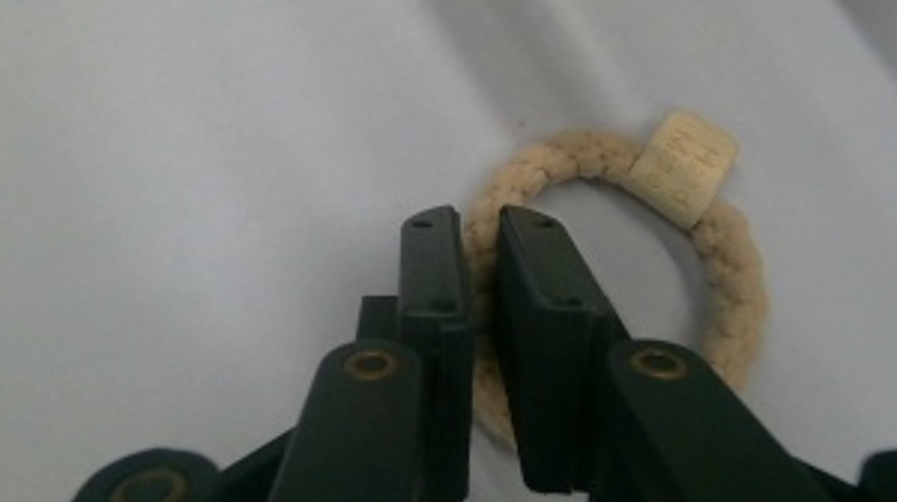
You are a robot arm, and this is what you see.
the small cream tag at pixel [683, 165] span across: 13 millimetres.
